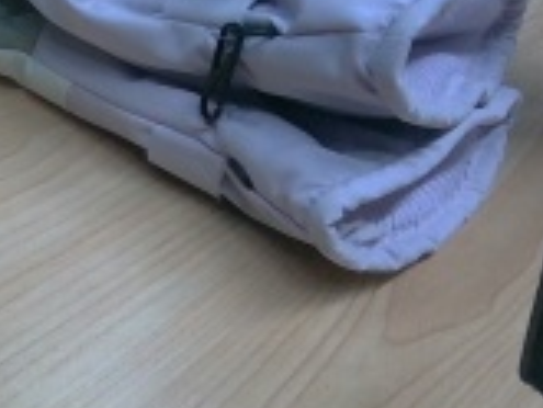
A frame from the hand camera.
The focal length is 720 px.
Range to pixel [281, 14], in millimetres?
209 millimetres.
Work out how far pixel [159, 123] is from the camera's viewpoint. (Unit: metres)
0.223 metres.
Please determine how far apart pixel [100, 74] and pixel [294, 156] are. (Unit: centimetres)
8.4 centimetres.
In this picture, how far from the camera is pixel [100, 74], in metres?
0.241 metres.
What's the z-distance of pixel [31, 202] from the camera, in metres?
0.206 metres.
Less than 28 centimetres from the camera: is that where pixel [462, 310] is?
Yes.
